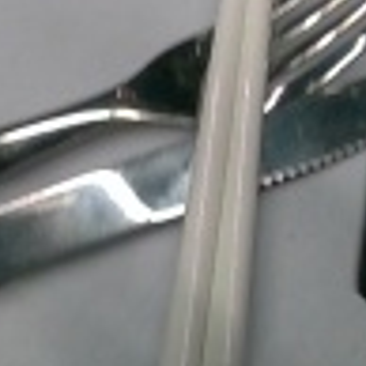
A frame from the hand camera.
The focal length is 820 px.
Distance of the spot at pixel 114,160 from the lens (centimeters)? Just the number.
16.0
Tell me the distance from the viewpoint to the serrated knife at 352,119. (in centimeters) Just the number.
16.3
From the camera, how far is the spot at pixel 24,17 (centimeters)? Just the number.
17.6
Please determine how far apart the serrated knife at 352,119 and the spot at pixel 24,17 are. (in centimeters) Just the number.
7.3
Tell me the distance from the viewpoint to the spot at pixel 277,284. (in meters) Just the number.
0.148
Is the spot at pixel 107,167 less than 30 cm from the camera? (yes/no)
Yes.
